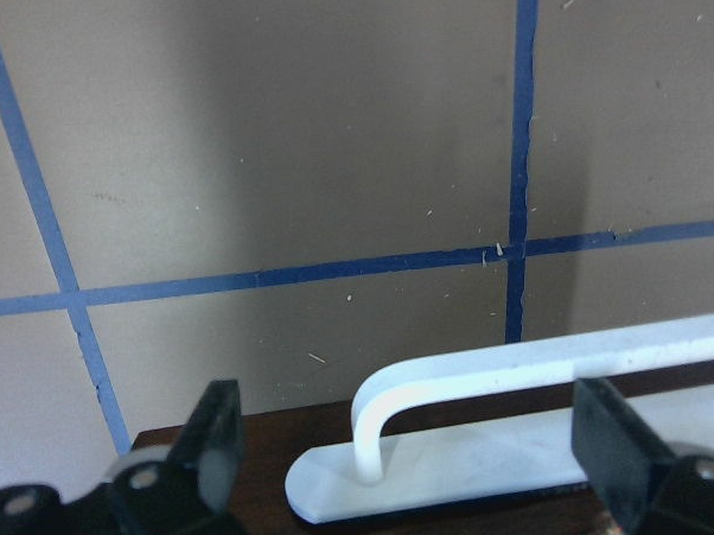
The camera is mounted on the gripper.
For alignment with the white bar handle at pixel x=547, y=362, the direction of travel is right.
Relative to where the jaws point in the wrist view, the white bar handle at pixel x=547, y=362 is 0.8 cm up.
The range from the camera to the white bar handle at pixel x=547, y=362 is 15.5 cm.
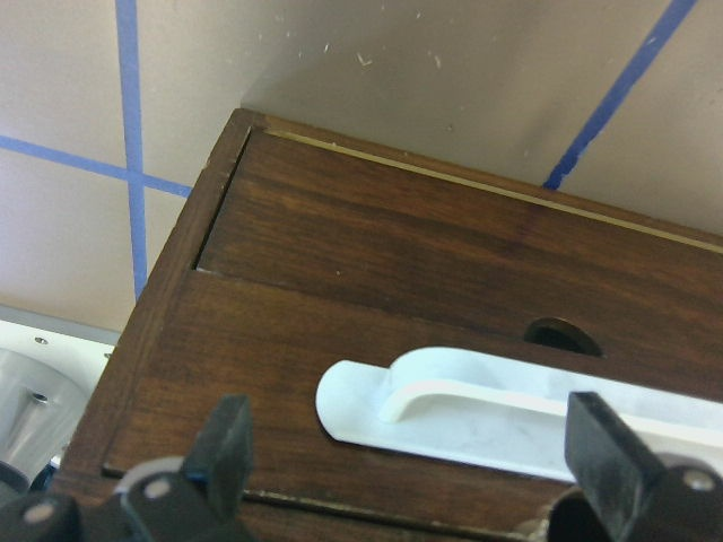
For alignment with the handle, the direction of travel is right.
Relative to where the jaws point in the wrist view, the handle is 1.7 cm down.
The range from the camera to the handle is 18.7 cm.
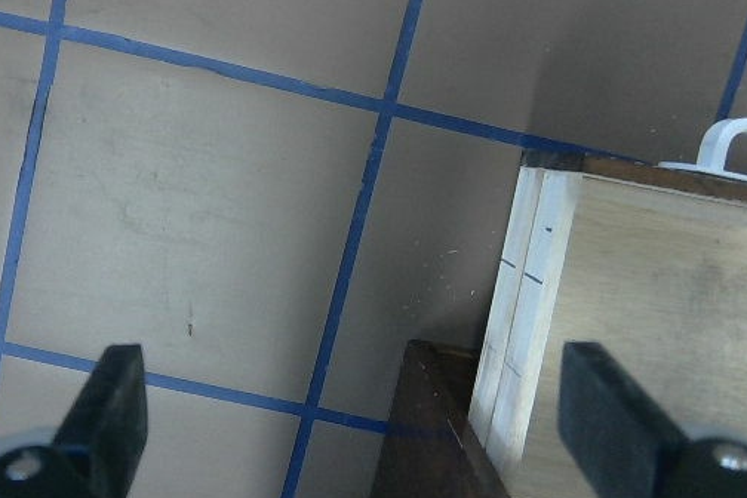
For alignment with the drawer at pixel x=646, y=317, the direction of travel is right.
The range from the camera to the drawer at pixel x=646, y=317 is 39.3 cm.
